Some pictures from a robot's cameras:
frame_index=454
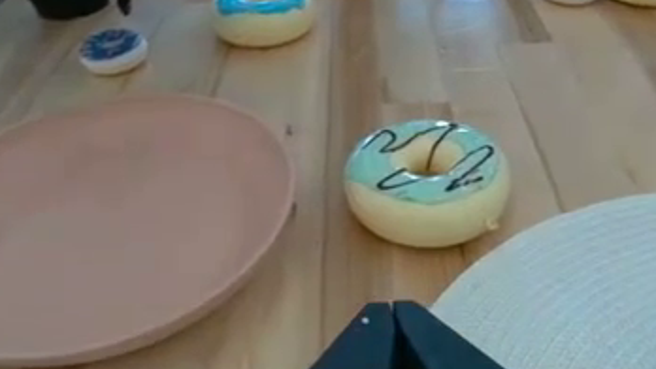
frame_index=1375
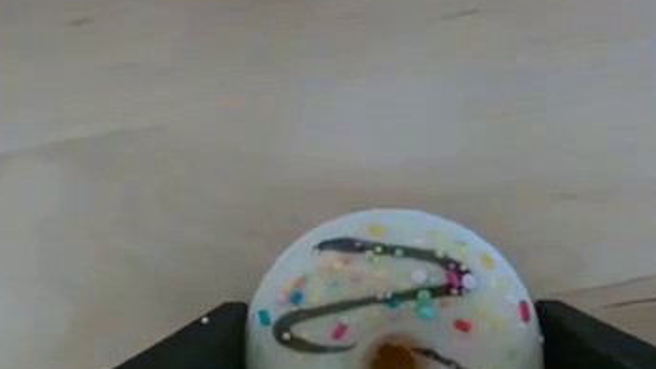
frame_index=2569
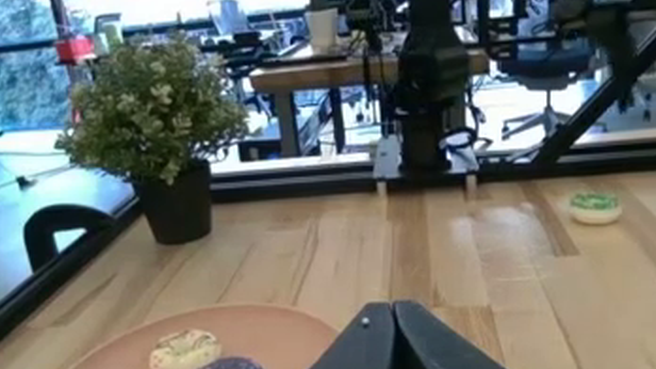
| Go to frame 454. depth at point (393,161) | 0.311 meters. |
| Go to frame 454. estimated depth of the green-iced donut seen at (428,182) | 0.295 meters. |
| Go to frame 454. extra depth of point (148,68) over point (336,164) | 0.116 meters. |
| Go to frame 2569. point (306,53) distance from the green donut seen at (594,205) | 1.690 meters. |
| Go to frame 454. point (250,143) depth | 0.350 meters. |
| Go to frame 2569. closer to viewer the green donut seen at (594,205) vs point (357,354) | Point (357,354). |
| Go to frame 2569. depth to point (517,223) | 0.624 meters. |
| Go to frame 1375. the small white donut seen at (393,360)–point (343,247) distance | 0.018 meters. |
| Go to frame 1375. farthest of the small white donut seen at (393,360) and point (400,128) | Point (400,128). |
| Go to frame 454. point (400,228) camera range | 0.289 meters. |
